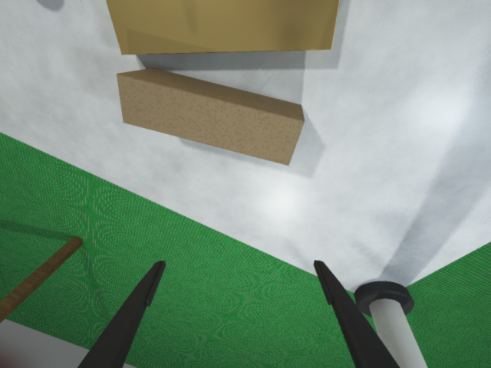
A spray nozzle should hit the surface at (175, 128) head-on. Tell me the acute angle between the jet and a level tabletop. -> 90°.
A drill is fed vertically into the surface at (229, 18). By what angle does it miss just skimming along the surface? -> 90°.
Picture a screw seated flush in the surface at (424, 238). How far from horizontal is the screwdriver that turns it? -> 90°.
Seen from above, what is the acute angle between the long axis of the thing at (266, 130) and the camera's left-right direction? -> 11°.
